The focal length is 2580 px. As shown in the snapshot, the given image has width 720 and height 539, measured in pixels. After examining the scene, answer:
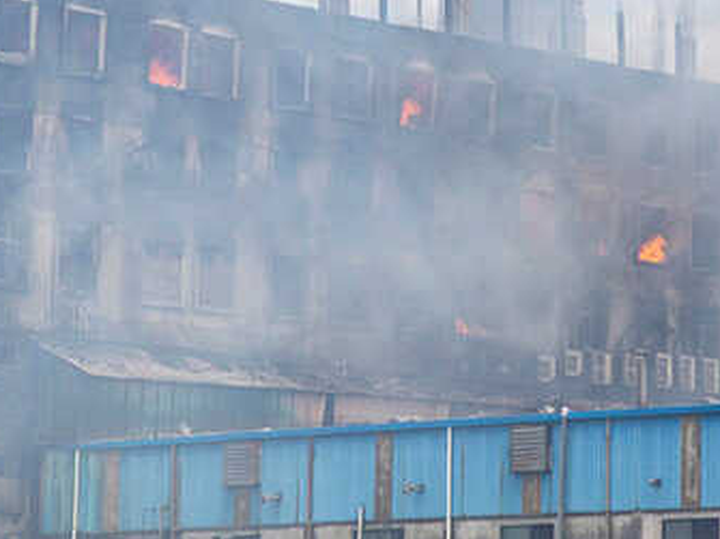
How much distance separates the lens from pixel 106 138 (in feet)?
251

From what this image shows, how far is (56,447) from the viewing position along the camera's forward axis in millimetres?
70501

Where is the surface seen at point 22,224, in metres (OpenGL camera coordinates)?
(-9.73, 1.30, -74.29)

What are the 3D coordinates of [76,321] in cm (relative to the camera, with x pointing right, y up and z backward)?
(-829, -151, -7525)

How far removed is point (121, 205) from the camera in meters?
76.8

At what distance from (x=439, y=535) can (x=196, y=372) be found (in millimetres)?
18968

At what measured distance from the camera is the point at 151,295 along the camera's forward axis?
255 feet

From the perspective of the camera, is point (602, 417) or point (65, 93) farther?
point (65, 93)

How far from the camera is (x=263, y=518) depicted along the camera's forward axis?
62389 millimetres

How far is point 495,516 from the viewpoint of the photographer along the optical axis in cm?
5737

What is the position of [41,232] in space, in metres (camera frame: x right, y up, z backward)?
(-9.22, 1.06, -74.67)

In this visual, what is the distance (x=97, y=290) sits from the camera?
250 ft

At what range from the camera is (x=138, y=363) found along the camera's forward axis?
7499cm

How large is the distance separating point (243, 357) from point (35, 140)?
9.84 metres

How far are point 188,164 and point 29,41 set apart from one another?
6.67m

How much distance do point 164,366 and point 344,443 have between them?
15.8 metres

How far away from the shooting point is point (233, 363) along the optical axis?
7869cm

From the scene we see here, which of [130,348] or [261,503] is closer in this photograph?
[261,503]

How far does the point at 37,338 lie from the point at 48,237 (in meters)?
3.21

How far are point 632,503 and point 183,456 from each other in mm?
14303
